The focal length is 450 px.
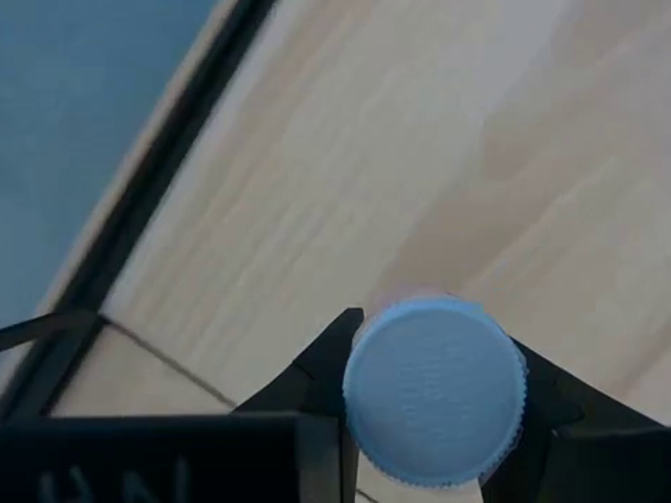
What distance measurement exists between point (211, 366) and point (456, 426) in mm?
161

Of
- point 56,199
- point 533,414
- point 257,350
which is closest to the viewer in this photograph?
point 533,414

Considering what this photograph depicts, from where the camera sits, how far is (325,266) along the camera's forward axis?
0.621 ft

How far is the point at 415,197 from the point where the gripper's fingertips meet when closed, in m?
0.083

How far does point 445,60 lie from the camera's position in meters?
0.169

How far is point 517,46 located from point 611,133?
0.048 m

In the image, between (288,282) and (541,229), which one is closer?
(541,229)

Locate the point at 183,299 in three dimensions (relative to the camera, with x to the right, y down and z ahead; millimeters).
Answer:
(-66, 21, 203)

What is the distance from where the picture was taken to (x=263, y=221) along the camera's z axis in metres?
0.191

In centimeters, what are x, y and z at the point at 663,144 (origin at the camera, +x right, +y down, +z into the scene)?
(12.2, -4.0, 15.8)

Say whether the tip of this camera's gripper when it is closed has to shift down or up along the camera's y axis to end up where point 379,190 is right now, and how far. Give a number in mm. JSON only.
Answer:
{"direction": "up", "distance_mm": 44}

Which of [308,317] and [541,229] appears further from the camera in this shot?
[308,317]

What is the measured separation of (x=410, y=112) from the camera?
174 millimetres

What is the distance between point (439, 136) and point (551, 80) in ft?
0.151

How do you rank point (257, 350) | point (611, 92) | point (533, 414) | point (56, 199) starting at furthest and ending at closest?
1. point (56, 199)
2. point (257, 350)
3. point (611, 92)
4. point (533, 414)

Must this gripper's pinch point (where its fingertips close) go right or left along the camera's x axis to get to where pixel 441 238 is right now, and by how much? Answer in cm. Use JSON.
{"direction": "right", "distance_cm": 2.2}

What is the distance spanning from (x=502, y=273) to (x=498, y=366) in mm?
121

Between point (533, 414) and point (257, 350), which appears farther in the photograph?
point (257, 350)

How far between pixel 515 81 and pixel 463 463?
0.148 meters

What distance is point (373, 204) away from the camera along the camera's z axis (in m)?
0.182

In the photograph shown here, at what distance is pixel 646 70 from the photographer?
15.6 cm

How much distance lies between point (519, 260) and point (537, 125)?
2.07 inches

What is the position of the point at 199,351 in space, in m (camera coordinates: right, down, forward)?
(-0.060, 0.044, 0.205)

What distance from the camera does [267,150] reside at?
0.614ft

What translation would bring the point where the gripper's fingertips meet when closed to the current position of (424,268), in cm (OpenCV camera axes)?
(1.6, -1.3, 7.3)

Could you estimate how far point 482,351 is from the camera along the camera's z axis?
6.3cm

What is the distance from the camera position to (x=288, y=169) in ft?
0.612
